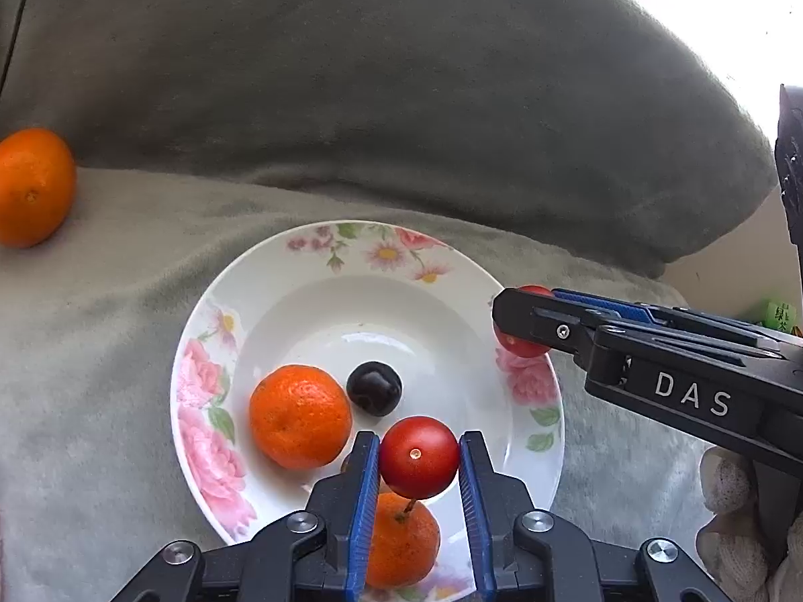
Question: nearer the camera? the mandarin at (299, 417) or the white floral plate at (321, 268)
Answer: mandarin

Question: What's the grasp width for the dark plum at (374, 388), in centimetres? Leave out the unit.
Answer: 2.5

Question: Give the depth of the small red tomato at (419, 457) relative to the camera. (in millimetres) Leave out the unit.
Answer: 107

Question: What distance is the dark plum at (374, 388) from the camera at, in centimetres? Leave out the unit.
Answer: 17.6

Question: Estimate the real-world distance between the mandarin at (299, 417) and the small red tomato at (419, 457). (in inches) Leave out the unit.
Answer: 2.2

